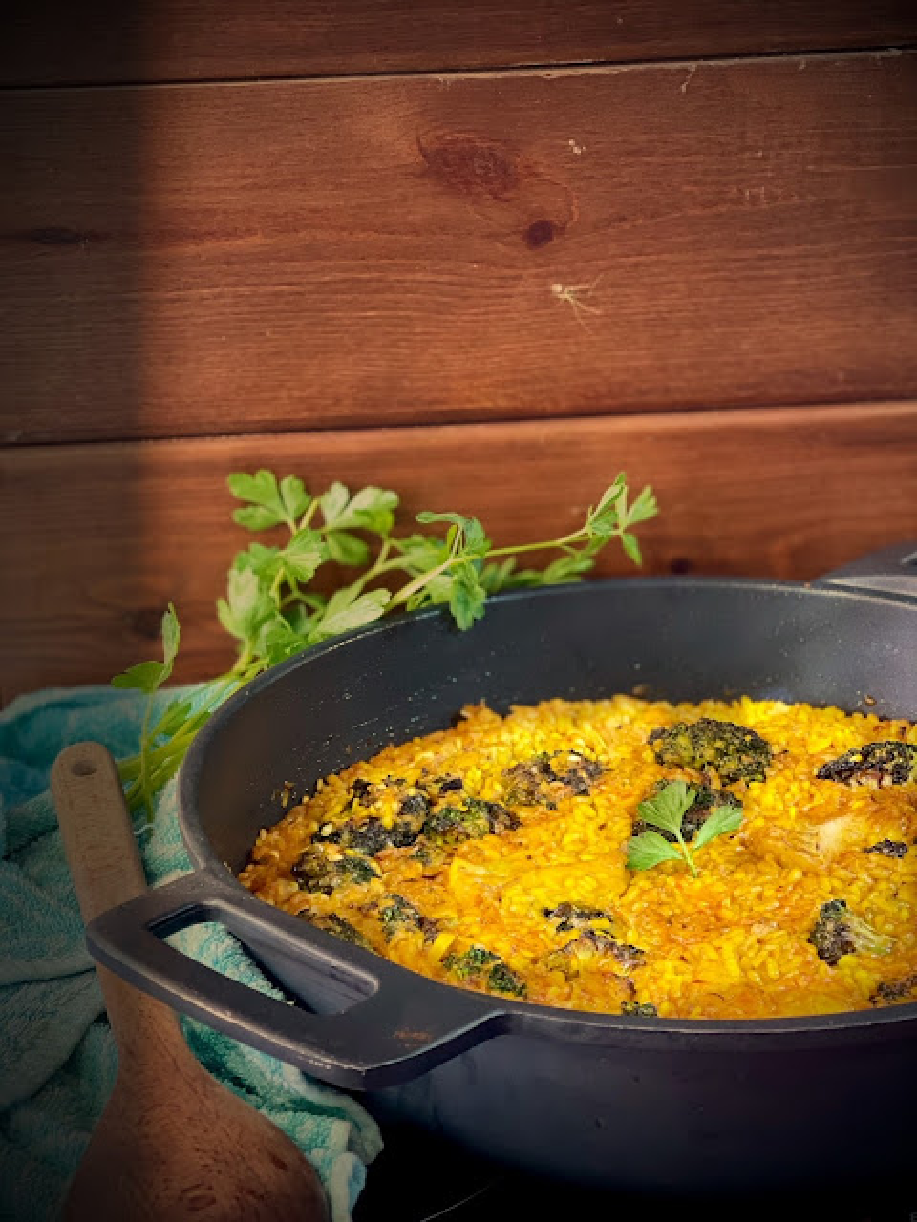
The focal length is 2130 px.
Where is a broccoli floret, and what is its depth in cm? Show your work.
Location: (713, 749)
Endpoints: (648, 739), (770, 758)
Size in pixels = sqrt((770 - 648)^2 + (758 - 739)^2) = 123 px
Physical size ≈ 4.4 cm
Depth = focal length * physical size / size in pixels = 2130 * 4.4 / 123 = 76.2 cm
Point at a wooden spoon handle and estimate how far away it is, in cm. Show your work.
Location: (109, 884)
Endpoints: (75, 743), (148, 1056)
Size in pixels = sqrt((148 - 75)^2 + (1056 - 743)^2) = 321 px
Physical size ≈ 10.6 cm
Depth = focal length * physical size / size in pixels = 2130 * 10.6 / 321 = 70.3 cm
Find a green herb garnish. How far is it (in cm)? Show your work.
Location: (375, 592)
Endpoints: (111, 680), (623, 478)
Size in pixels = sqrt((623 - 111)^2 + (680 - 478)^2) = 550 px
Physical size ≈ 21.4 cm
Depth = focal length * physical size / size in pixels = 2130 * 21.4 / 550 = 82.9 cm
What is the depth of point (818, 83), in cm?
84.0
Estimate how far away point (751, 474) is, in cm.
89.6
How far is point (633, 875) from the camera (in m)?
0.698
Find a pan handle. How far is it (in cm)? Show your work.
Location: (281, 1028)
Endpoints: (94, 921), (469, 1047)
Size in pixels = sqrt((469 - 94)^2 + (1047 - 921)^2) = 396 px
Physical size ≈ 10.5 cm
Depth = focal length * physical size / size in pixels = 2130 * 10.5 / 396 = 56.5 cm
